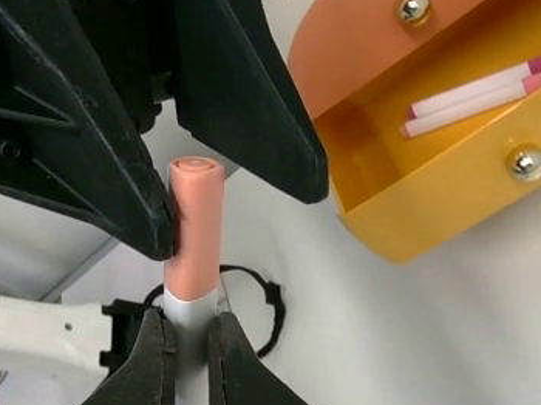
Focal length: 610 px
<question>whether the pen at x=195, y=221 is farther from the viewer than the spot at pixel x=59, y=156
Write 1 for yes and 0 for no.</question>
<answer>0</answer>
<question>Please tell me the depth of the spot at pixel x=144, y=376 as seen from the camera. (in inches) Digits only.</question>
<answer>4</answer>
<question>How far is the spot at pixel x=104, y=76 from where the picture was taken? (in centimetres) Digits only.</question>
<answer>13</answer>
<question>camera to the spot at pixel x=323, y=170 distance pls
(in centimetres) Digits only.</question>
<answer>15</answer>
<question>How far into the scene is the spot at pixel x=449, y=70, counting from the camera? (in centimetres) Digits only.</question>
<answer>50</answer>
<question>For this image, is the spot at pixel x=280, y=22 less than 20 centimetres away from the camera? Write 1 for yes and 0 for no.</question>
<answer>0</answer>
